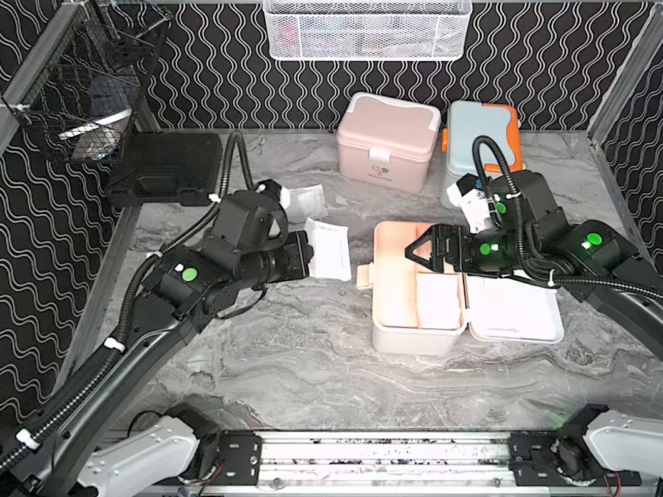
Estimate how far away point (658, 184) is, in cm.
102.3
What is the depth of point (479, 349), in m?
0.879
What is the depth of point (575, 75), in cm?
113.2
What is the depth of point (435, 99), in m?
1.194
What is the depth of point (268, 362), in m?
0.865
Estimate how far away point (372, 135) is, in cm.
102.7
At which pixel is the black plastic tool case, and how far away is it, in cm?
(182, 167), 109.2 cm
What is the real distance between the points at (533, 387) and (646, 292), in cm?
45.5
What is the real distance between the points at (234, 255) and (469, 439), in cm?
55.0
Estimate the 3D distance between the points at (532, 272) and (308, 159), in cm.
72.3
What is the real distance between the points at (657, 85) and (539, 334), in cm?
63.3
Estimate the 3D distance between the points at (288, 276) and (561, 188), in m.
0.769
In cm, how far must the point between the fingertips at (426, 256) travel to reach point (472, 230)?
10.4
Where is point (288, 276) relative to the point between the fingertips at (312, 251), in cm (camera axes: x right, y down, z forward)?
-2.5, 2.1, -9.8
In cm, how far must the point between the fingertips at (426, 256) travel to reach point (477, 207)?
11.8
